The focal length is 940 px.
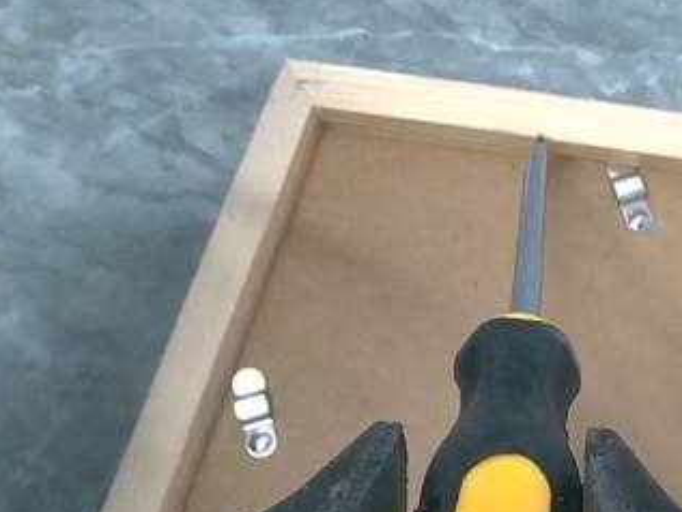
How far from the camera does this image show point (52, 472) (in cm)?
26.3

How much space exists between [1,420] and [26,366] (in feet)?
0.053

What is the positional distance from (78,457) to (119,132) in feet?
0.339

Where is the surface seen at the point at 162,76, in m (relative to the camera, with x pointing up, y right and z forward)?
(0.056, -0.054, 0.317)

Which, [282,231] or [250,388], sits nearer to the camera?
[250,388]

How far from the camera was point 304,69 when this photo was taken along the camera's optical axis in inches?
11.00

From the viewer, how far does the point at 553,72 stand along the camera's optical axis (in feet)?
0.920

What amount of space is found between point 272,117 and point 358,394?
85 mm

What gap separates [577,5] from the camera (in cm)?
28.9

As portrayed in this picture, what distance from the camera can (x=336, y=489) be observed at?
0.112 metres

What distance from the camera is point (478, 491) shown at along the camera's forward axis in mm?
106

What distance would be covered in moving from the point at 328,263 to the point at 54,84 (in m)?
0.123

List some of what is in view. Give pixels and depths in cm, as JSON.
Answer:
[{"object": "small metal clip", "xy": [635, 201], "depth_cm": 24.1}]

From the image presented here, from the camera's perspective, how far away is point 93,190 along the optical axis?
303mm

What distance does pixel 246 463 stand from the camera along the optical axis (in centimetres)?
23.8

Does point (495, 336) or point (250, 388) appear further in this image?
point (250, 388)

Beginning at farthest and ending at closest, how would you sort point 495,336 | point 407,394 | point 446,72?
point 446,72 → point 407,394 → point 495,336

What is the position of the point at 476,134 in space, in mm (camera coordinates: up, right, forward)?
(33, 38, 258)
